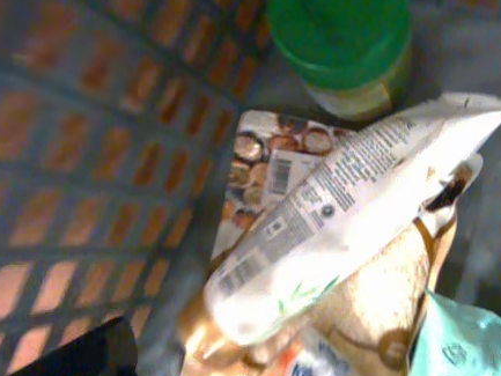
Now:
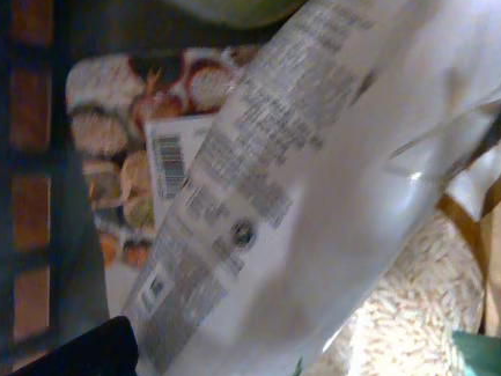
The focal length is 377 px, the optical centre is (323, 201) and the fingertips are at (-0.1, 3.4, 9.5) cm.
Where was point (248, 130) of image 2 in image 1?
[341, 167]
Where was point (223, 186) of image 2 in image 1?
[323, 189]
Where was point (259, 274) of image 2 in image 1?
[331, 229]
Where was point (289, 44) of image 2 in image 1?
[370, 137]
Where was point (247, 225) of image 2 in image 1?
[330, 207]
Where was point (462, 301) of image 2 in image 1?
[417, 274]
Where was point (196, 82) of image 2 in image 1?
[309, 137]
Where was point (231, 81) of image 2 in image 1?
[330, 142]
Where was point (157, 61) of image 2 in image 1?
[293, 121]
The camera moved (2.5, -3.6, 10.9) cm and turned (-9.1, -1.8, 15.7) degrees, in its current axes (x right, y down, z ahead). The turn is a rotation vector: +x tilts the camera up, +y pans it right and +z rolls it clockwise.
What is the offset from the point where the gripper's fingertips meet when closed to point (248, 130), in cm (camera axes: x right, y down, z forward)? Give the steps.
Match in image 1: (341, 167)
Lens distortion: small
Without the rotation = (341, 167) rotated by (9.1, 1.8, -15.7) degrees = (335, 100)
Parallax in x = 335 - 248 = 87 px
Pixels from centre = 335 - 323 = 12 px
Depth = (focal length * move right - pixels from centre * move ahead) / parallax = (377 * 2.5 - 12 * 10.9) / 87 = (942.5 - 130.8) / 87 = 811.7 / 87 = 9.3 cm
Right of the camera = (x - centre x) * depth / focal length = (248 - 323) * 9.3 / 377 = -1.9 cm
Down from the camera = (y - centre y) * depth / focal length = (130 - 201) * 9.3 / 377 = -1.8 cm
From the fingertips = (right, down, depth) - fingertips = (-1.9, -1.8, 9.3) - (-0.1, 3.4, 9.5) = (-1.8, -5.2, -0.2) cm
Would closing now pinch that exact spot? no
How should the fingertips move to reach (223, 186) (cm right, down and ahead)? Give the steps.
Match in image 1: (323, 189)
Lens distortion: small
Without the rotation = (323, 189) rotated by (9.1, 1.8, -15.7) degrees = (323, 128)
Parallax in x = 323 - 223 = 100 px
Pixels from centre = 323 - 323 = 0 px
Depth = (focal length * move right - pixels from centre * move ahead) / parallax = (377 * 2.5 - 0 * 10.9) / 100 = (942.5 - 0) / 100 = 942.5 / 100 = 9.4 cm
Right of the camera = (x - centre x) * depth / focal length = (223 - 323) * 9.4 / 377 = -2.5 cm
Down from the camera = (y - centre y) * depth / focal length = (186 - 201) * 9.4 / 377 = -0.4 cm
From the fingertips = (right, down, depth) - fingertips = (-2.5, -0.4, 9.4) - (-0.1, 3.4, 9.5) = (-2.4, -3.8, -0.1) cm
Would closing now pinch that exact spot? no
